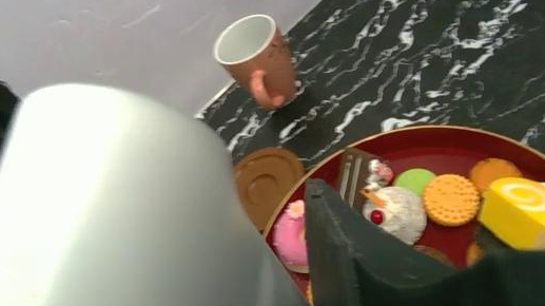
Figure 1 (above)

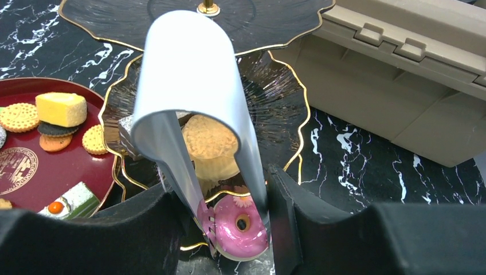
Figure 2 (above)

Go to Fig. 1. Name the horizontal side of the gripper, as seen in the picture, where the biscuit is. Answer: right
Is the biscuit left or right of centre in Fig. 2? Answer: left
